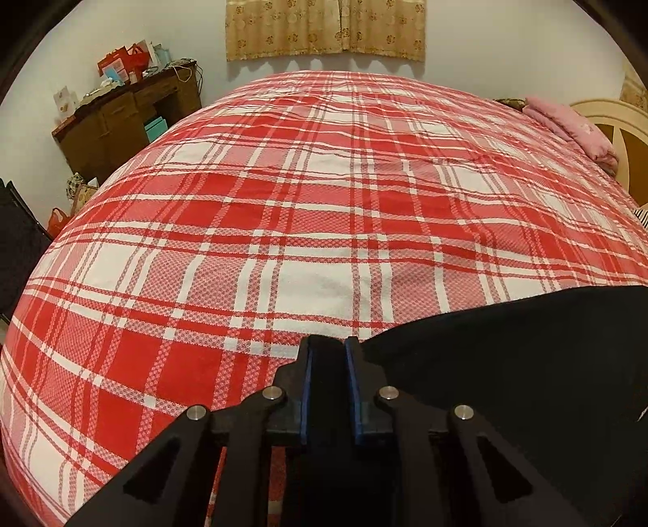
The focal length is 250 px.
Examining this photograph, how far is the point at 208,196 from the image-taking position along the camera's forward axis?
181 millimetres

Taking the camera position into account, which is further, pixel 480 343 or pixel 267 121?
pixel 267 121

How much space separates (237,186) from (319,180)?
7.1 cm

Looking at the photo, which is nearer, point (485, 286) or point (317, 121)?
point (485, 286)

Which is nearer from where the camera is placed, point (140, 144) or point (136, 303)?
point (136, 303)

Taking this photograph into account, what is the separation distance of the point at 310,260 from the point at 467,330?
0.10 meters

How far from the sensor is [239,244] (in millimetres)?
153

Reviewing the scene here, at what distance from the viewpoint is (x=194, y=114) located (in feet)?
1.25

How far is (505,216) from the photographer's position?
192 millimetres

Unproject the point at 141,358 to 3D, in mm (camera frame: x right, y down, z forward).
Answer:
(-97, 41, 99)

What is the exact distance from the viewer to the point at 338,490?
72 mm

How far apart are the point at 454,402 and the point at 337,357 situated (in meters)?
0.06

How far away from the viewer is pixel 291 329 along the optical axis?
0.12 metres

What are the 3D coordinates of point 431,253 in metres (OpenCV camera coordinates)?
(0.071, -0.017, 0.158)

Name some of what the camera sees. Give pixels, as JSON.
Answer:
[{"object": "brown dresser", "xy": [121, 121]}]

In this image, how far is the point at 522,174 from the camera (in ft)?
0.85

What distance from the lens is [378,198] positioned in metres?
0.19

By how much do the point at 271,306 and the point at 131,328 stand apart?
0.281ft
